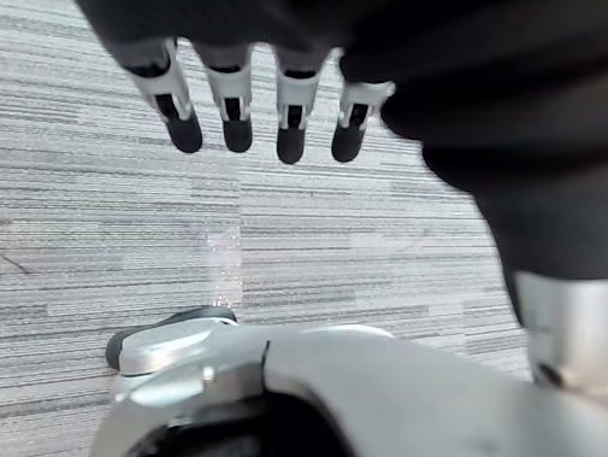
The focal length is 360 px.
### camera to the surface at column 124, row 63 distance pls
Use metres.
roughly 0.087 m

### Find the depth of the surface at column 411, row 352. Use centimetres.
roughly 7.7 cm

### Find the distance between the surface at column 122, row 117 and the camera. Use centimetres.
roughly 56.5 cm

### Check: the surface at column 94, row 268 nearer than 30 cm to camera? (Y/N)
N

